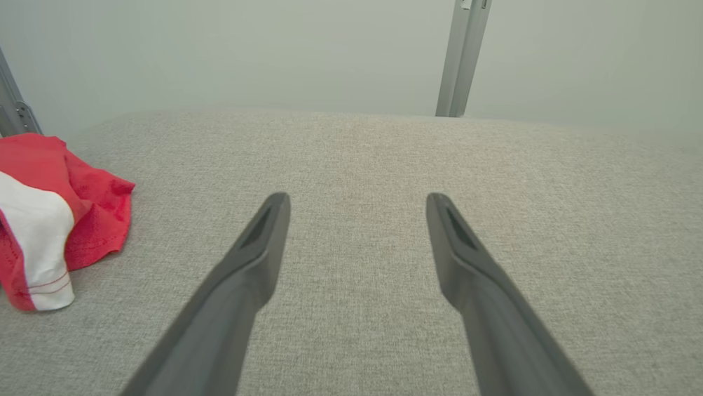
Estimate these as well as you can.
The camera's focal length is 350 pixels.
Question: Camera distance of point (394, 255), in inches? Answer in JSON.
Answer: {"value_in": 9.5}

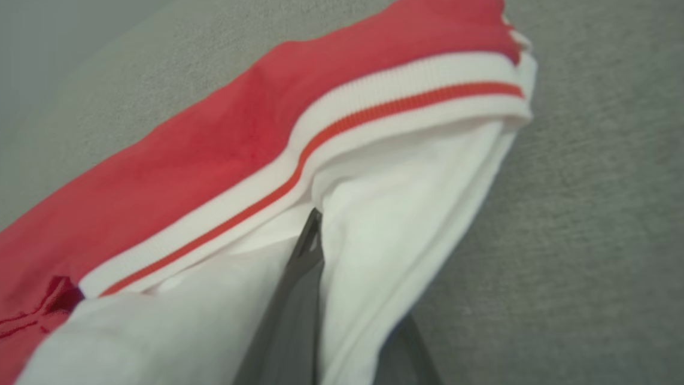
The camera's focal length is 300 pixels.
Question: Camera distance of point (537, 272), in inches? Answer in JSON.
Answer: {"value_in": 3.1}

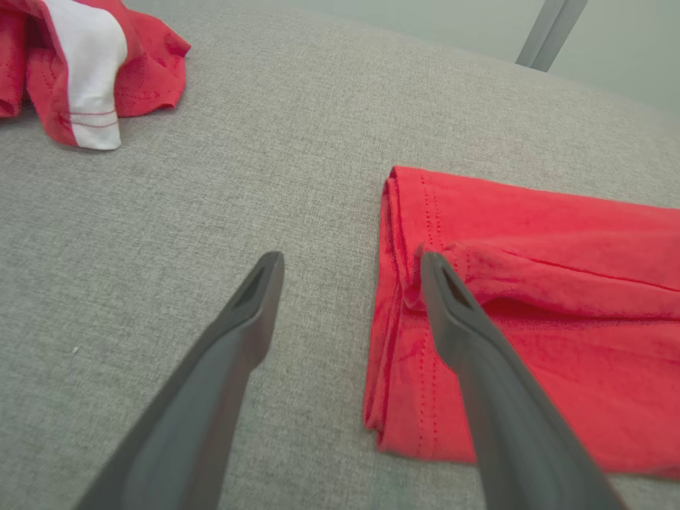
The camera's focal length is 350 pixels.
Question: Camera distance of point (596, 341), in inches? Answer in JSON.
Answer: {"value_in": 5.4}

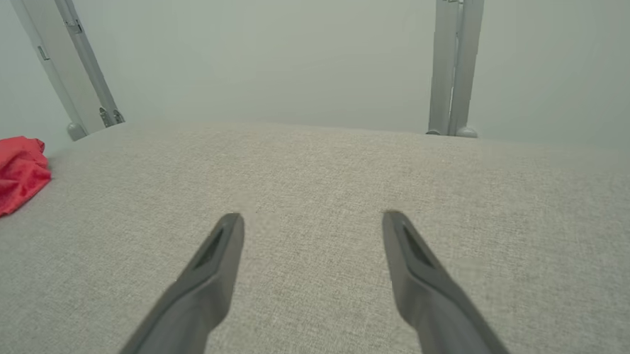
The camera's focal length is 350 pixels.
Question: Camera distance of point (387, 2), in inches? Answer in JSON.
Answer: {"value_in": 25.1}

